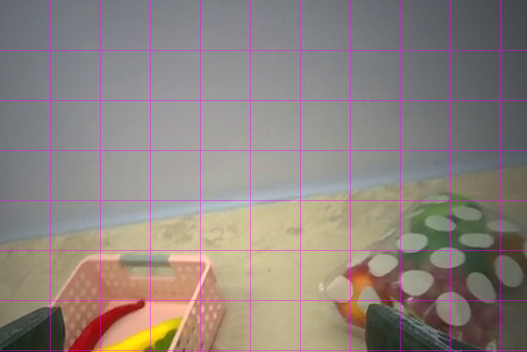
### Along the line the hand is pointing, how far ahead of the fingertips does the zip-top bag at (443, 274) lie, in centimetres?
20.5 centimeters.

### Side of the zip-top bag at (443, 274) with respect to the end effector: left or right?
Right.

